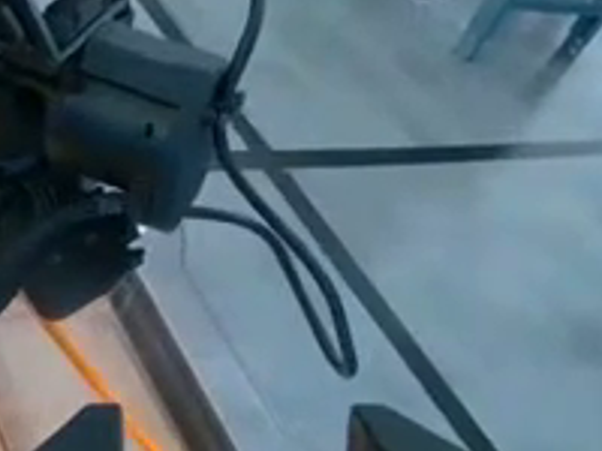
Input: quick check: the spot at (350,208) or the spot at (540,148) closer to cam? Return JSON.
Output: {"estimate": "spot at (350,208)"}
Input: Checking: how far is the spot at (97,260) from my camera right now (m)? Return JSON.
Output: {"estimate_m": 0.46}
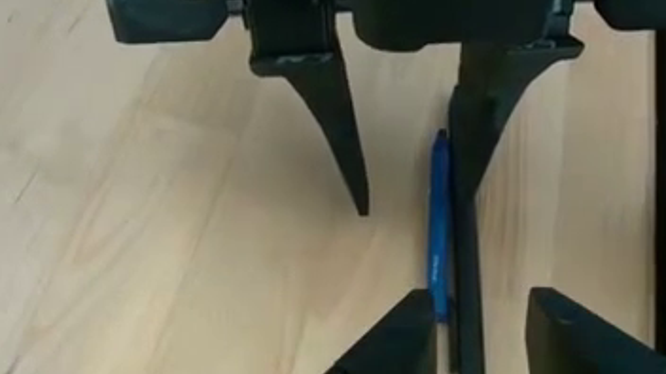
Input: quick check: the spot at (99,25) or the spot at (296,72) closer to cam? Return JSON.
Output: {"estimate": "spot at (296,72)"}
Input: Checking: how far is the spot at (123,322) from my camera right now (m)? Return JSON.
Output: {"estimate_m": 0.23}
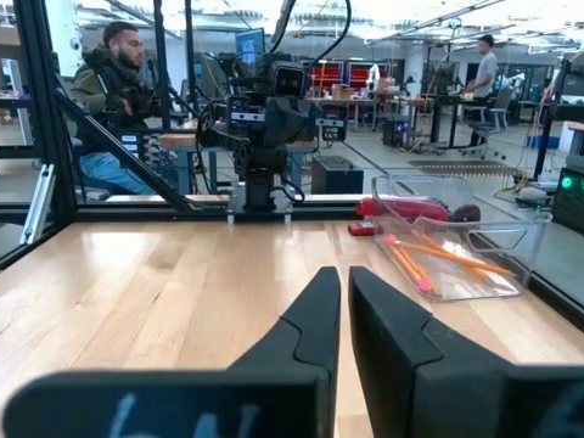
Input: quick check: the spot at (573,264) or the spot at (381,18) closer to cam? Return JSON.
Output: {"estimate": "spot at (573,264)"}
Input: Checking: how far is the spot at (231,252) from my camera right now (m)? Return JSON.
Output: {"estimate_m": 0.62}
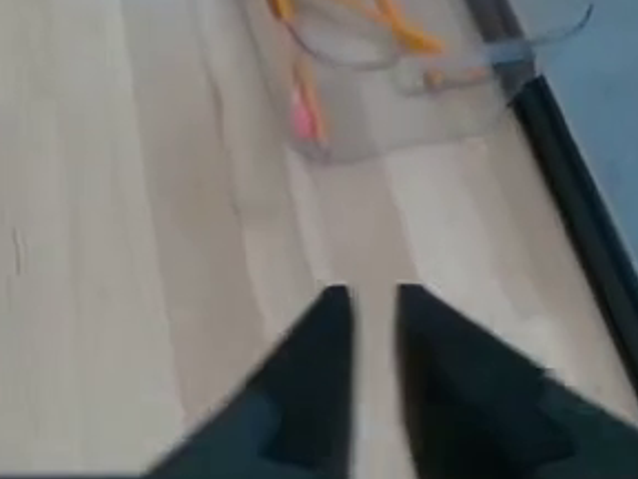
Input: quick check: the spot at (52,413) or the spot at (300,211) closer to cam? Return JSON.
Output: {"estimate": "spot at (52,413)"}
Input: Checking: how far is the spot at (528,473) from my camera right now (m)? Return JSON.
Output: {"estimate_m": 0.06}
